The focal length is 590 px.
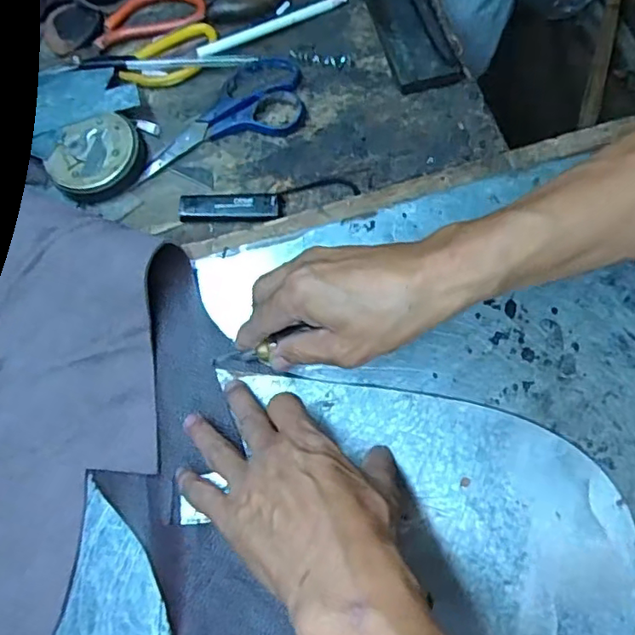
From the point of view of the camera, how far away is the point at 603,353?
403mm

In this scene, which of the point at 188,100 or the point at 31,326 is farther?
the point at 188,100

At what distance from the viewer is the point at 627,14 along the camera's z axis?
1451 mm

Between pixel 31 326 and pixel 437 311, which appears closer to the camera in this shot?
pixel 437 311

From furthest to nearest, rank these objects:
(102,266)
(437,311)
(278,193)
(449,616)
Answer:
(278,193), (102,266), (449,616), (437,311)

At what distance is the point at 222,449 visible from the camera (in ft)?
1.140

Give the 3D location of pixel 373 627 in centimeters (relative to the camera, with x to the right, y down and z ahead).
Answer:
(2.2, 12.5, 23.8)

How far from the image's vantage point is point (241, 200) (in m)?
0.474

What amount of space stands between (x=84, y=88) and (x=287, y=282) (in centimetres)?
28.9

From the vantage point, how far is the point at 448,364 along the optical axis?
0.411 meters

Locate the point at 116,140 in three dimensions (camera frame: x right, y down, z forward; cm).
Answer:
(-16.1, -14.2, 47.2)

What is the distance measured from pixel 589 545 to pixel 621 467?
54 millimetres

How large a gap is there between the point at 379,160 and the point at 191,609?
1.165 ft

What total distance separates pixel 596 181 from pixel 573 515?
0.689 feet

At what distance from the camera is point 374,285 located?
0.325 m

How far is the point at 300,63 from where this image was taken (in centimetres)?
51.0

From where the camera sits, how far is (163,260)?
16.21 inches

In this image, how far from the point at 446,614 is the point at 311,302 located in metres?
0.209

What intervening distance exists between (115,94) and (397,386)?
33.0cm

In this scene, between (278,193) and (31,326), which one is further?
(278,193)

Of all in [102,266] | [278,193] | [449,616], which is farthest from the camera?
[278,193]

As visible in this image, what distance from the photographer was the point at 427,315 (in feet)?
1.054

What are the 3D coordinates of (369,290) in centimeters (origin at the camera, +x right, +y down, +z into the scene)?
(2.9, -1.5, 32.5)
